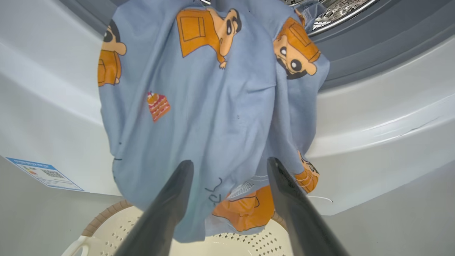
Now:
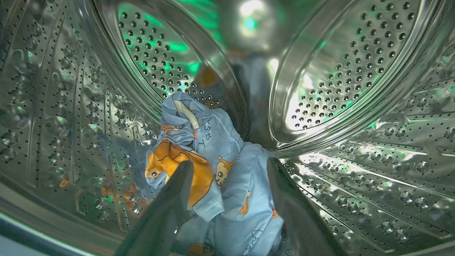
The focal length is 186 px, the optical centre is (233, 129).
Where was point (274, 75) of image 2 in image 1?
out of view
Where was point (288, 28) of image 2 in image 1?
out of view
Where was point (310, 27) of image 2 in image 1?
out of view
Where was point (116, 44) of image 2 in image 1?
out of view
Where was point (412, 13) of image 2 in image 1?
out of view
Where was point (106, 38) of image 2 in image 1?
out of view
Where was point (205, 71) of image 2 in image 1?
out of view
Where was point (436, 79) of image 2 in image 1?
out of view
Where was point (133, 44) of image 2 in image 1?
out of view
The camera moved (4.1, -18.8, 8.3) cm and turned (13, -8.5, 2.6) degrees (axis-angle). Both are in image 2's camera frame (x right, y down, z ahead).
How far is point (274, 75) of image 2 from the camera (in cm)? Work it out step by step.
In image 1: out of view, so can't triangulate
Depth by eye ≈ 30.5 cm
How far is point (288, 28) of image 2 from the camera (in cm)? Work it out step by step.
In image 1: out of view, so can't triangulate
Depth by eye ≈ 26.6 cm
